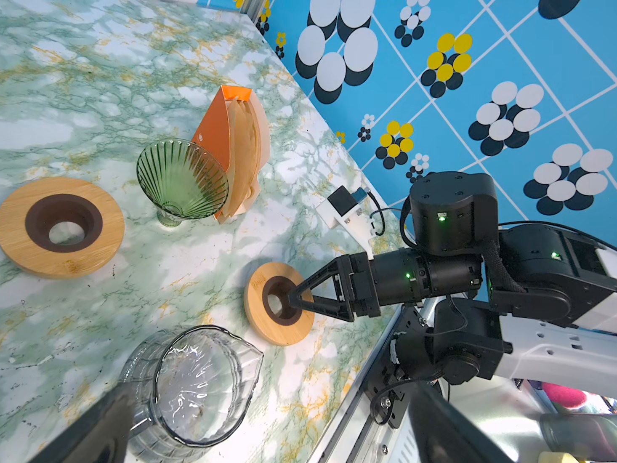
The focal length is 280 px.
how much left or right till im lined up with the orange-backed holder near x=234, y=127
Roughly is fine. Left 4 centimeters
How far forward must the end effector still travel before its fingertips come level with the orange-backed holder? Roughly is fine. 29 centimeters
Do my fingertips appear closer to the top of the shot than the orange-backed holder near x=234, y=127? No
